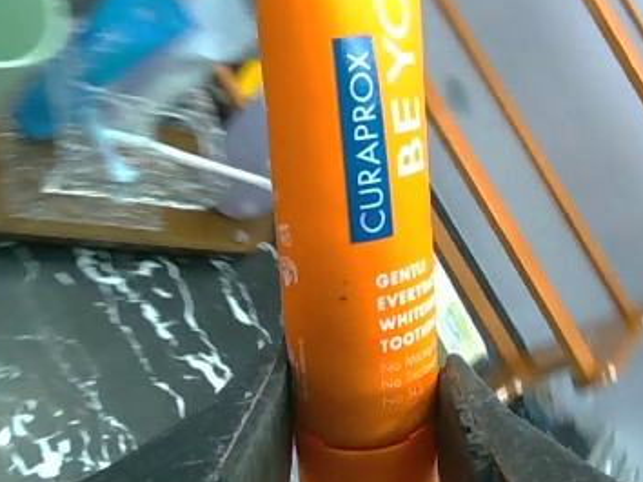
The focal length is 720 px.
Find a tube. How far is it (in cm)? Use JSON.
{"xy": [347, 108], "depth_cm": 11.0}
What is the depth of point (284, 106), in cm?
11.3
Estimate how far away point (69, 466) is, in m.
0.41
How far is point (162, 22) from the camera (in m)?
0.38
